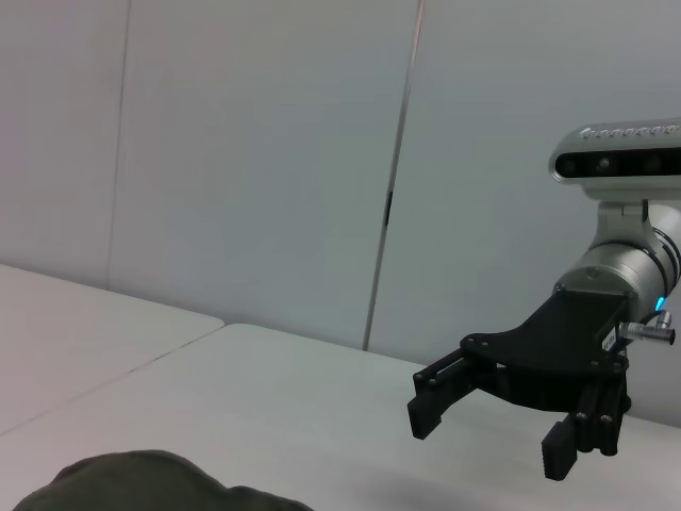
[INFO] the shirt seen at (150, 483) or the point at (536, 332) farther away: the shirt seen at (150, 483)
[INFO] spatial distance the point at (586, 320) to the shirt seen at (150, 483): 291 mm
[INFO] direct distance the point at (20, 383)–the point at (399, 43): 511 mm
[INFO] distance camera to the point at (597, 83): 669 mm
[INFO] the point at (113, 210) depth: 856 mm
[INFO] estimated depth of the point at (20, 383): 561 mm
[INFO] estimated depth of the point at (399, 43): 720 mm
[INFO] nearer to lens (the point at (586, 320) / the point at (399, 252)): the point at (586, 320)
